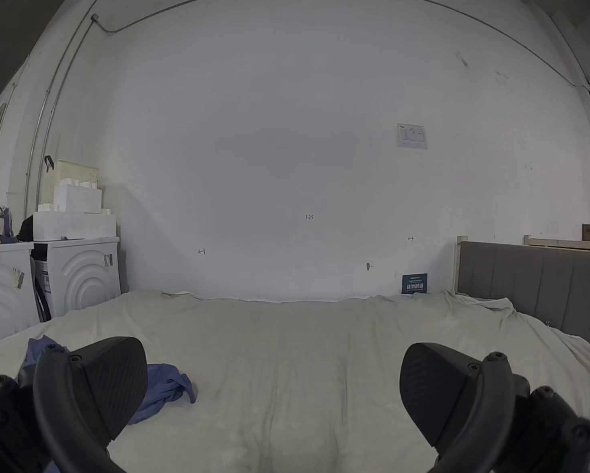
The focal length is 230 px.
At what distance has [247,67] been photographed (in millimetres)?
1242

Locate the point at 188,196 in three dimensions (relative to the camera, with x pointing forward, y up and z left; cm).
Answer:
(128.9, 24.6, 65.1)

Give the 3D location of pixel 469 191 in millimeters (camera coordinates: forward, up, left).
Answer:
(1248, 295, -1189)

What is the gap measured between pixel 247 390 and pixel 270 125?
1310mm

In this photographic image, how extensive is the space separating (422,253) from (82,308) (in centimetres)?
199.3

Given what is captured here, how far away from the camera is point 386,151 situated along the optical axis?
125.8 centimetres

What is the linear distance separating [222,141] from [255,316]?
1.02m

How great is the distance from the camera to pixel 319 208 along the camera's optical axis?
1.27 meters

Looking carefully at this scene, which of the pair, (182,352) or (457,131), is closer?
(182,352)

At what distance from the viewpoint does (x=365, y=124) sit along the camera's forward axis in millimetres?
1254

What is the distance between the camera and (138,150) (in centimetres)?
128.5

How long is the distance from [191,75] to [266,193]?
3.487 feet

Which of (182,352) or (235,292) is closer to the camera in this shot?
(182,352)

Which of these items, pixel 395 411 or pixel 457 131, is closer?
pixel 395 411

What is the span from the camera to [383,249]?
4.174 ft

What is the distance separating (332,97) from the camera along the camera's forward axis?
1250mm

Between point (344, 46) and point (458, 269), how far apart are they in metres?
1.67

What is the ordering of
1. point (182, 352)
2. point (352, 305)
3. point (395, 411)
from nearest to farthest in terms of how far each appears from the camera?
point (395, 411) < point (182, 352) < point (352, 305)

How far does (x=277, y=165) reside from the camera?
1.27 m

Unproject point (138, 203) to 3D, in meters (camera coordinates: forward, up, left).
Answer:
(1.302, 0.228, 1.063)

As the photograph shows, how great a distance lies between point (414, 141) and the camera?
4.105 feet

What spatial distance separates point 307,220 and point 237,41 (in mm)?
1421

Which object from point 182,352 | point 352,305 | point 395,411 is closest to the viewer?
point 395,411
